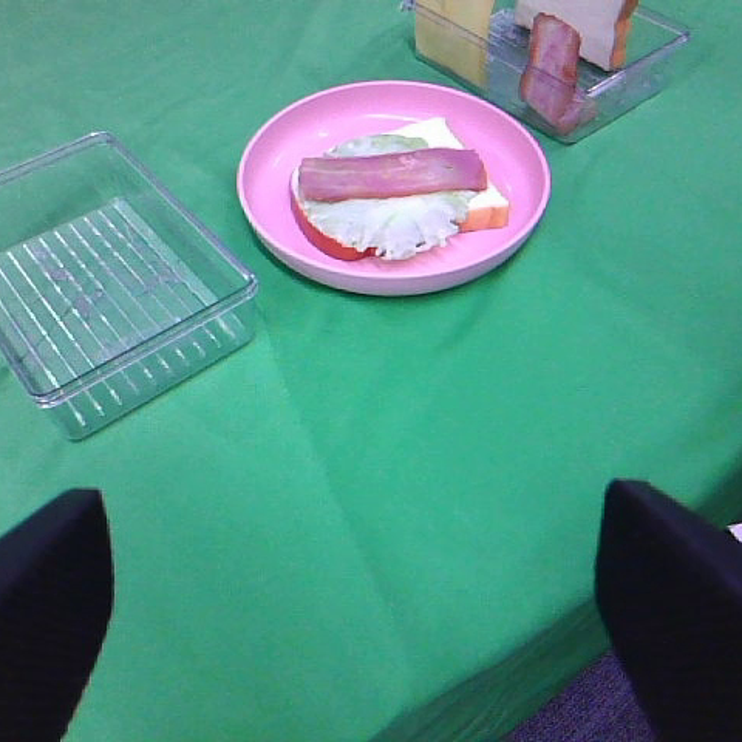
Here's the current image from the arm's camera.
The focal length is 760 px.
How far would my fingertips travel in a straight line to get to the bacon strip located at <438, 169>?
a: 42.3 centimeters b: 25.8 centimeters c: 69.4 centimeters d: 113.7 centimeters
a: 42.3 centimeters

